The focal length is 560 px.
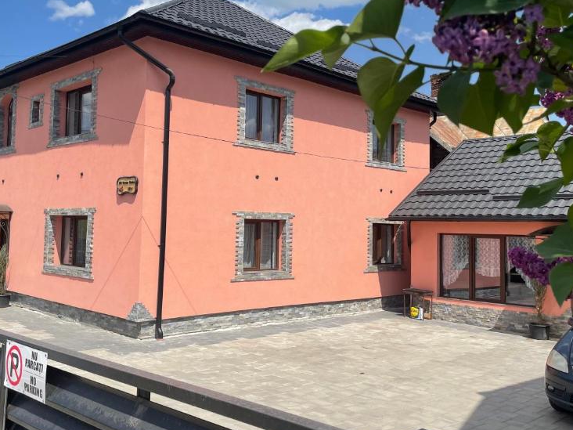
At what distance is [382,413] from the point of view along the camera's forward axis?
7.12m

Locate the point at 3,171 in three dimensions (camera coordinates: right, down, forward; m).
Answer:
(-8.42, -1.28, 16.09)

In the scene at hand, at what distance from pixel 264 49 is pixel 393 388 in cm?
799

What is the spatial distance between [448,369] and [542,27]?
9101 millimetres

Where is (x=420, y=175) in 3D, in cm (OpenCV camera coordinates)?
(433, -130, 1822)

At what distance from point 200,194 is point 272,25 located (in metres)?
7.41

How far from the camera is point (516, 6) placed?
788 millimetres

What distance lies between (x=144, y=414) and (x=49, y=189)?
13.3 meters

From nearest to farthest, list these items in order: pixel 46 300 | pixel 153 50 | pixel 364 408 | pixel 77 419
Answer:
pixel 77 419 → pixel 364 408 → pixel 153 50 → pixel 46 300

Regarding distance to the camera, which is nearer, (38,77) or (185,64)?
(185,64)

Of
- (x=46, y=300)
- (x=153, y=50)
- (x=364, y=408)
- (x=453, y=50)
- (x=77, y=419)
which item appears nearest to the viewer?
(x=453, y=50)

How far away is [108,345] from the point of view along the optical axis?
34.5ft

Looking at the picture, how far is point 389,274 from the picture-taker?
16884 mm

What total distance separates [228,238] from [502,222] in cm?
667

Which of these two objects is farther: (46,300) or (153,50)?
(46,300)

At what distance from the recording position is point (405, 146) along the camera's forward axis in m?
17.5

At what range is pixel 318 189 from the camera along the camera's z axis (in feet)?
48.8

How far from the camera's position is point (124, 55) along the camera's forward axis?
12.0 meters

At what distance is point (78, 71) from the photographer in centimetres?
1333

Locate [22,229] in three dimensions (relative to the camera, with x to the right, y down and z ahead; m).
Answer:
(-7.33, 0.41, 15.06)

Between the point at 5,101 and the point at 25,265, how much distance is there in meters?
5.24

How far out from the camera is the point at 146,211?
37.3ft

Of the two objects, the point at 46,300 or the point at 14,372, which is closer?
the point at 14,372
